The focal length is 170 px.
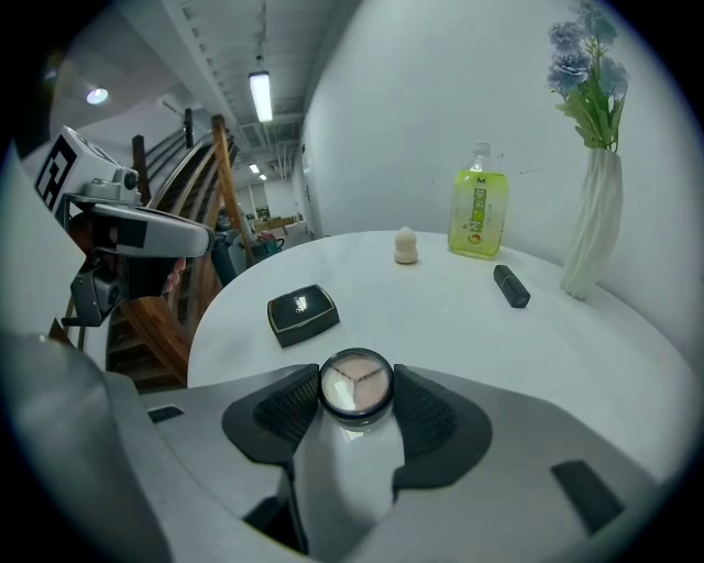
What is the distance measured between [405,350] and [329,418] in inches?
3.13

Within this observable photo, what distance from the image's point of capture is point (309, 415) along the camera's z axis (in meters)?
0.08

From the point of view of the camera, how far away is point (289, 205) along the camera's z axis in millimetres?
4160

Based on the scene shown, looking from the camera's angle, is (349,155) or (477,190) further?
(349,155)

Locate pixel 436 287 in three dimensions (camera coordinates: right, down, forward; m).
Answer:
(0.102, 0.003, 0.209)

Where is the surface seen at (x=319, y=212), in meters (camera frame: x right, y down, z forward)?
(-0.611, -1.151, 2.499)

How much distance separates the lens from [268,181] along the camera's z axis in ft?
12.28

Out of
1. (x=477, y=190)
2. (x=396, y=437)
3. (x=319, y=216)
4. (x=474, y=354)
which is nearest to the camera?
(x=396, y=437)

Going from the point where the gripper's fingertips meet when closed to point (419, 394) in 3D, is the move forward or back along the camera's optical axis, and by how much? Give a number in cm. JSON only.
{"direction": "back", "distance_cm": 3.7}

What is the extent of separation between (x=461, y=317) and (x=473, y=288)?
0.07 metres

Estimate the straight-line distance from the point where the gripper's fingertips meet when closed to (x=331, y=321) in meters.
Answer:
0.06

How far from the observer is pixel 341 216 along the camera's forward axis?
157.1 cm

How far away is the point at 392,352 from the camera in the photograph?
135 mm

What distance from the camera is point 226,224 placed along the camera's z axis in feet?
7.17

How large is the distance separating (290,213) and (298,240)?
1078 mm

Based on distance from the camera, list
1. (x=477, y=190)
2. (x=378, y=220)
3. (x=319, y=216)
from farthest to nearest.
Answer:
(x=319, y=216) > (x=378, y=220) > (x=477, y=190)

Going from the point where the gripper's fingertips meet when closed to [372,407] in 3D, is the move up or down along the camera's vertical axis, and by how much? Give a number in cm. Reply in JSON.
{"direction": "down", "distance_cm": 1.8}

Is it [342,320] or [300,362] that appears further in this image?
[342,320]

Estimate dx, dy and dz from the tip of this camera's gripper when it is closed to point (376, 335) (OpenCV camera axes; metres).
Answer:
(0.024, -0.006, 0.046)

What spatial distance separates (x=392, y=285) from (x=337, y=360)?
0.14m

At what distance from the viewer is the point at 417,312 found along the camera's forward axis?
17.4 cm

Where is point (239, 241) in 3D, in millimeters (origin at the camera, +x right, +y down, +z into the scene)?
(-1521, -564, 1849)

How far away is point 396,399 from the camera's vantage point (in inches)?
3.54

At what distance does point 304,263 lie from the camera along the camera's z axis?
12.83 inches

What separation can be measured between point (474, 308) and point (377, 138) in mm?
936

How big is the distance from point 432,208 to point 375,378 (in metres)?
0.62
